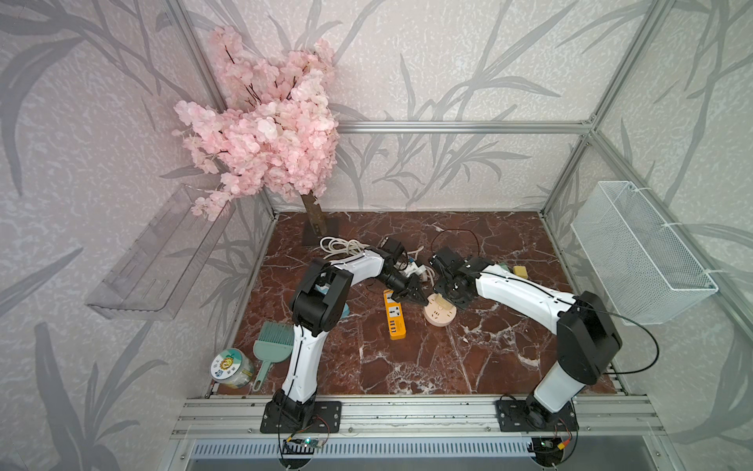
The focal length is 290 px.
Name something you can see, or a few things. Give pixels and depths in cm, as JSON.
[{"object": "pink cherry blossom tree", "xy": [275, 132], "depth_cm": 59.2}, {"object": "white wire mesh basket", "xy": [647, 270], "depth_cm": 63.1}, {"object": "round tape tin", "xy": [233, 368], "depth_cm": 75.3}]
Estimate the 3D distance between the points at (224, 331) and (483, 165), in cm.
108.6
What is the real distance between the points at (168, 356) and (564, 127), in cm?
133.1
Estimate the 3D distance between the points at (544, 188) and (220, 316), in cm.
128.6
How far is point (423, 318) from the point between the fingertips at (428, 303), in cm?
6.6
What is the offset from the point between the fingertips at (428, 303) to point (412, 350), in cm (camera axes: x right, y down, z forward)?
-5.0, 13.5, -2.4
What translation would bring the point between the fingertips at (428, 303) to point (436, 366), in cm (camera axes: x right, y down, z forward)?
1.7, 16.8, -5.4
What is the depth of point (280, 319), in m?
0.931
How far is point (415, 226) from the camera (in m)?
1.186
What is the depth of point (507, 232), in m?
1.168
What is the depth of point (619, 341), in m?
0.483
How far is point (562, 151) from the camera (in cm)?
105.9
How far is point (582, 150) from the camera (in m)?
1.008
